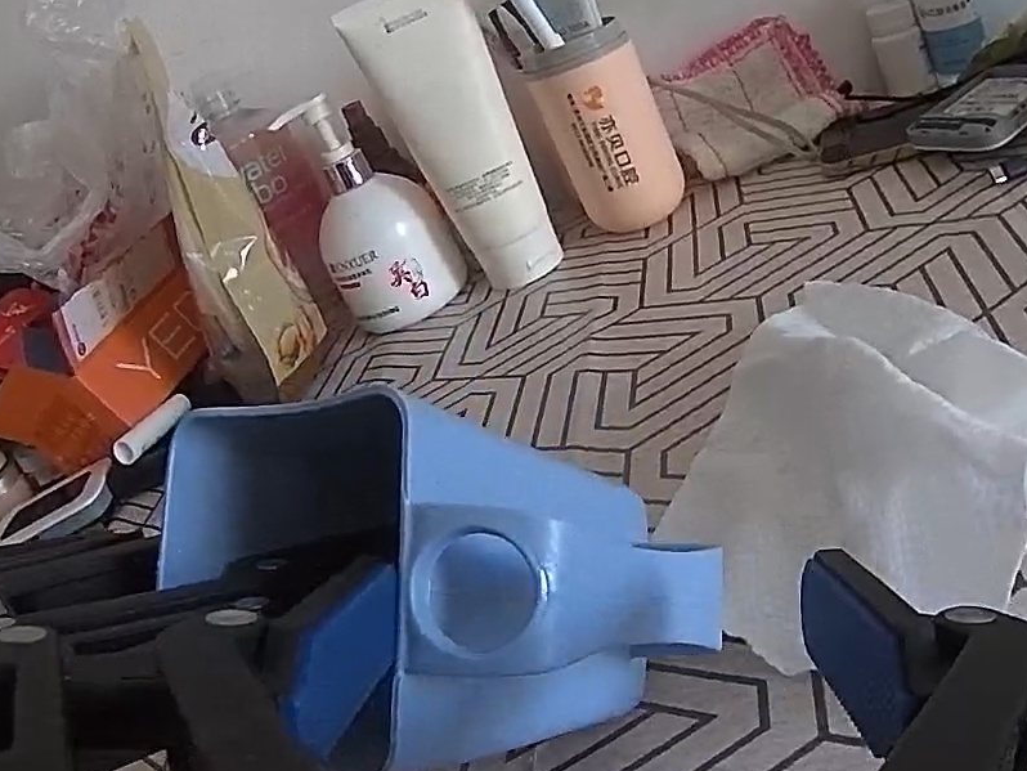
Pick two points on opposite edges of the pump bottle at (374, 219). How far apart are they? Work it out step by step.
Physical size ≈ 14.5 cm
Edge pixels: (317, 97), (421, 319)
Size in the image = sqrt((421 - 317)^2 + (319 - 97)^2) = 245 px
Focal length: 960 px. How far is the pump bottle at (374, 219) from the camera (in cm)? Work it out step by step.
Distance from the camera = focal length * physical size / size in the image = 960 * 14.5 / 245 = 56.8 cm
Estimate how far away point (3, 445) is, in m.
0.593
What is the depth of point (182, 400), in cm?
55.0
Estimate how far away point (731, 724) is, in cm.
22.5
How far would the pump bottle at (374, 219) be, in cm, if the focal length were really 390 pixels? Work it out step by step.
Distance from the camera = focal length * physical size / size in the image = 390 * 14.5 / 245 = 23.1 cm
